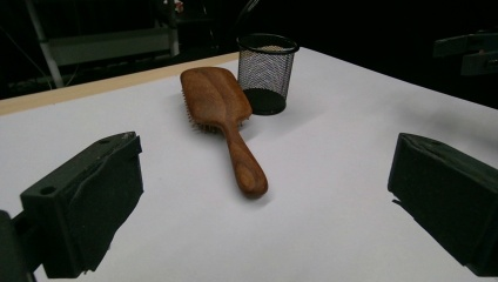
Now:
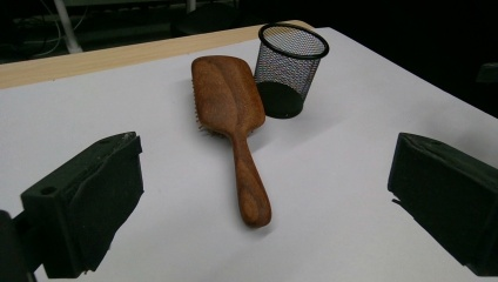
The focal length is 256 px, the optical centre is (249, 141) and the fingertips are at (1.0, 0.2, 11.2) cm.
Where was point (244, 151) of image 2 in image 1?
[236, 136]
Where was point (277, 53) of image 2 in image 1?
[256, 52]
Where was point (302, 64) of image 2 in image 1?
[278, 60]
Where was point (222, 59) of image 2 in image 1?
[207, 68]
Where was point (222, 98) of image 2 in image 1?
[211, 96]
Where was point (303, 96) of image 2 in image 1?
[284, 95]
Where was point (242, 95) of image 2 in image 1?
[228, 93]
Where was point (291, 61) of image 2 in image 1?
[269, 60]
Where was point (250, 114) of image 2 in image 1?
[238, 107]
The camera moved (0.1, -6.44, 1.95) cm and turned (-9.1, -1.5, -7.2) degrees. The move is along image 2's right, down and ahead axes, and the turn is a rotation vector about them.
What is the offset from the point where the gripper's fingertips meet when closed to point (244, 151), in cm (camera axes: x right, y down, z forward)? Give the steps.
In image 1: (236, 136)
Lens distortion: small
With the camera's turn undone = (236, 136) rotated by (9.1, 1.5, 7.2) degrees = (246, 94)
Shift in y = 94 - 151 = -57 px
Pixels from centre = 94 - 141 = -47 px
Depth = (focal length * move down - pixels from centre * move ahead) / shift = (256 * (-6.44) - (-47) * 1.95) / (-57) = (-1648.64 - (-91.65)) / (-57) = -1556.99 / (-57) = 27.3 cm
Right of the camera = (x - centre x) * depth / focal length = (244 - 249) * 27.3 / 256 = -0.5 cm
Down from the camera = (y - centre y) * depth / focal length = (151 - 141) * 27.3 / 256 = 1.1 cm
From the fingertips = (right, down, depth) - fingertips = (-0.5, 1.1, 27.3) - (1.0, 0.2, 11.2) = (-1.5, 0.9, 16.1) cm
Between the fingers? no
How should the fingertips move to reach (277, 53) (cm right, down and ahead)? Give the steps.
In image 1: (256, 52)
Lens distortion: small
With the camera's turn undone = (256, 52) rotated by (9.1, 1.5, 7.2) degrees = (278, 5)
Shift in y = 5 - 53 = -48 px
Pixels from centre = 5 - 141 = -136 px
Depth = (focal length * move down - pixels from centre * move ahead) / shift = (256 * (-6.44) - (-136) * 1.95) / (-48) = (-1648.64 - (-265.2)) / (-48) = -1383.44 / (-48) = 28.8 cm
Right of the camera = (x - centre x) * depth / focal length = (277 - 249) * 28.8 / 256 = 3.1 cm
Down from the camera = (y - centre y) * depth / focal length = (53 - 141) * 28.8 / 256 = -9.9 cm
From the fingertips = (right, down, depth) - fingertips = (3.1, -9.9, 28.8) - (1.0, 0.2, 11.2) = (2.1, -10.1, 17.6) cm
Between the fingers? no
